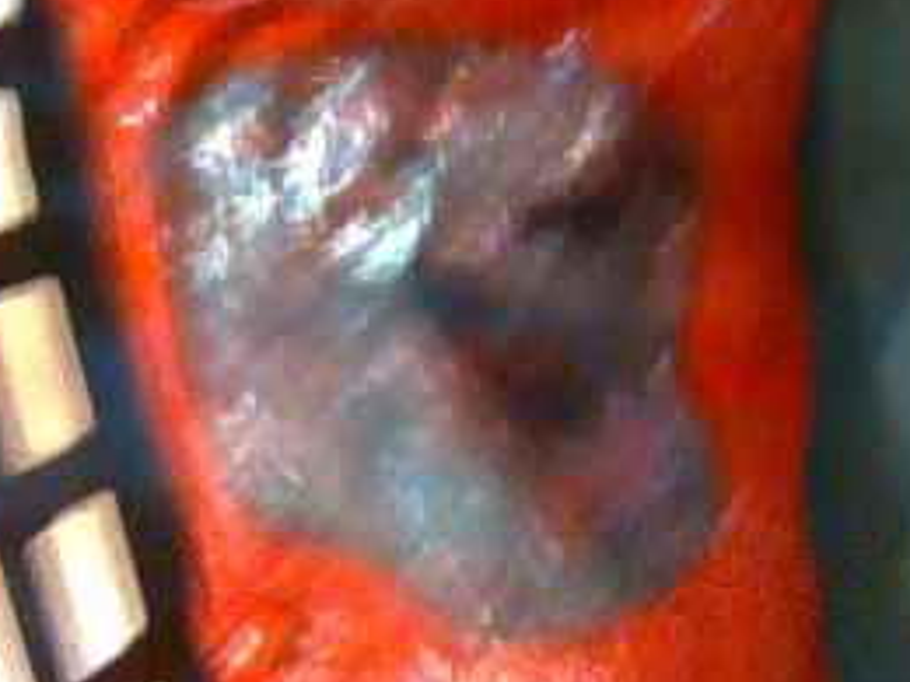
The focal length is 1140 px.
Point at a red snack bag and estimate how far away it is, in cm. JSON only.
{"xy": [442, 127], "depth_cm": 13.3}
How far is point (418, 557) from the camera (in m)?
0.148
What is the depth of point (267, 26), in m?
0.140
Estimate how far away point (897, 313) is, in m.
0.150
